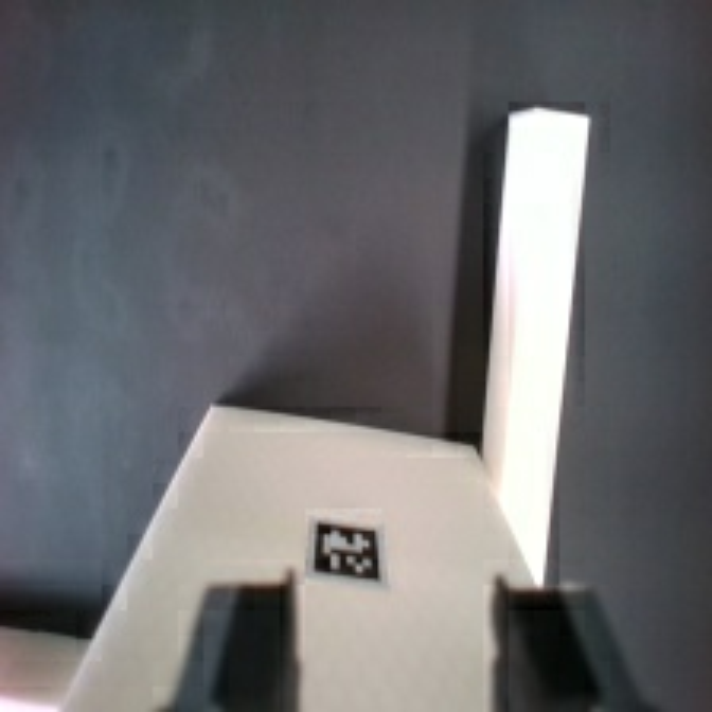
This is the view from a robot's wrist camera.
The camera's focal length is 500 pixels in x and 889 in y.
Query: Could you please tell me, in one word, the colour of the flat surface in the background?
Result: Grey
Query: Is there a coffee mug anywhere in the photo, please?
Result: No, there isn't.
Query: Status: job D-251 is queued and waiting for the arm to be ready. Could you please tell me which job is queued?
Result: Job D-251
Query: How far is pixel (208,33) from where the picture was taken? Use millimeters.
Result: About 206 millimetres.
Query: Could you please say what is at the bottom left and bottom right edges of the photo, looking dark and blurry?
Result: They look like the two dark fingers of the gripper.
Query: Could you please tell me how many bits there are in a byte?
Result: Eight bits
